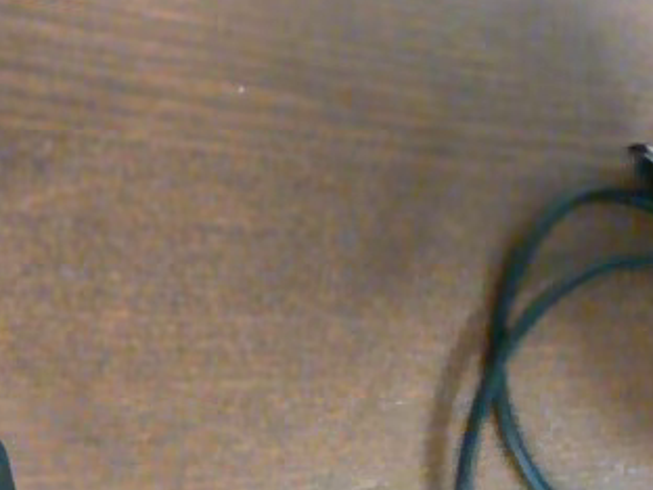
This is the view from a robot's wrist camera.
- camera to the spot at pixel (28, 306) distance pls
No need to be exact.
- 19 centimeters
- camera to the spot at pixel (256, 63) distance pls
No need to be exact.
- 23 centimeters
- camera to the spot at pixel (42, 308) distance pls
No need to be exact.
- 19 centimeters
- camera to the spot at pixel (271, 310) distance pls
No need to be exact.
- 21 centimeters
